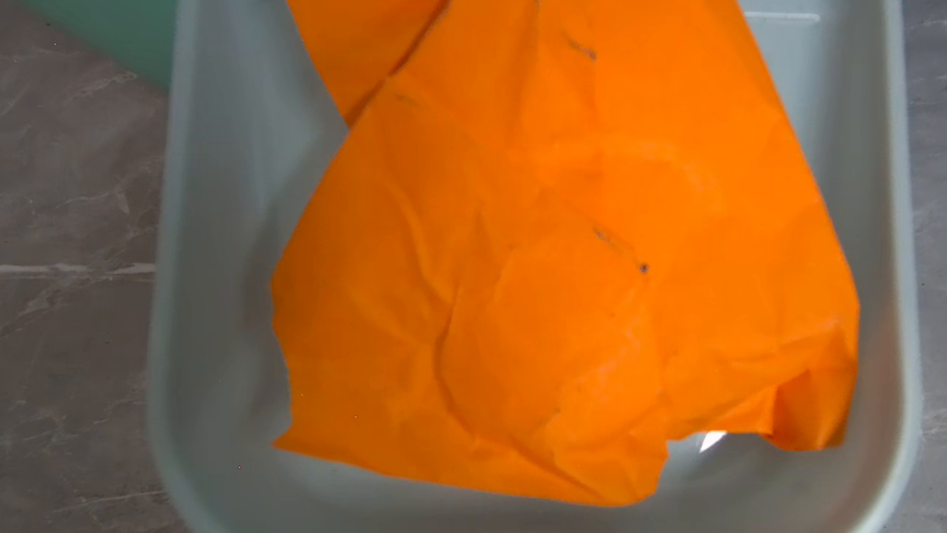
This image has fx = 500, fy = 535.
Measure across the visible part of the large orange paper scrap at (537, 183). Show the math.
Actual size ≈ 7.9 cm
Edge pixels: (320, 185), (813, 181)
Size in pixels = √((813 − 320)² + (185 − 181)²) = 493 px
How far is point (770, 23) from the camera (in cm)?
9.8
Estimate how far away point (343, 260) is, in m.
0.07
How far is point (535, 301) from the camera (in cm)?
6.9
